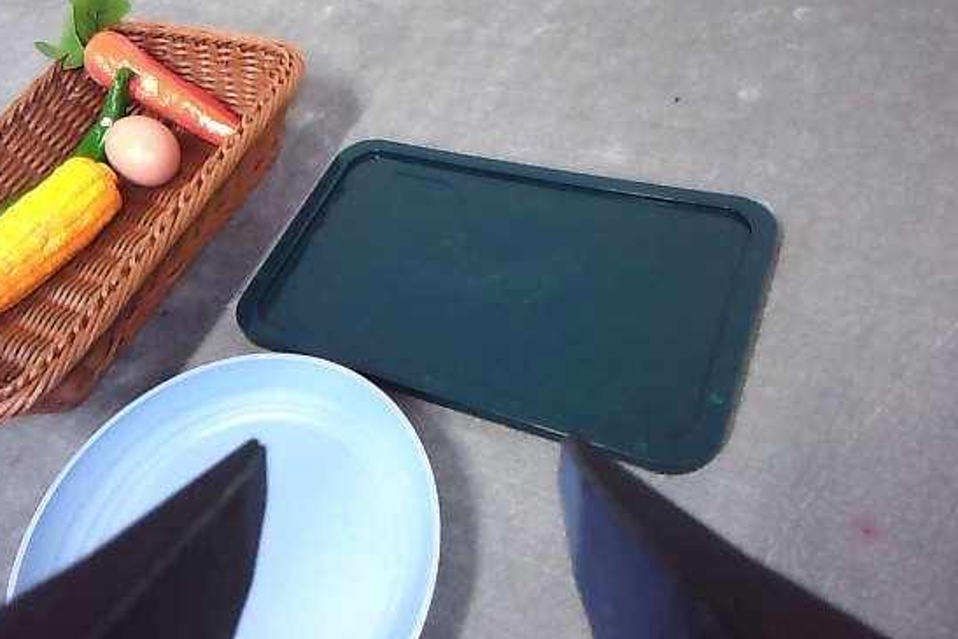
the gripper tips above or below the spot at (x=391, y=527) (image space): above
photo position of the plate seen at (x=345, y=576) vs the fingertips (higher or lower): lower
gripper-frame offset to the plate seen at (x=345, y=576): 3.0 centimetres left / 18.2 centimetres down / 17.5 centimetres forward
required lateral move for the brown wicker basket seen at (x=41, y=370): left
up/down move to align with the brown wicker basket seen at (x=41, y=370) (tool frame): 11.3 centimetres down
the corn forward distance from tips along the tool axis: 35.9 centimetres
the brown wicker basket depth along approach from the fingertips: 24.0 centimetres
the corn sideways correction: 21.0 centimetres left
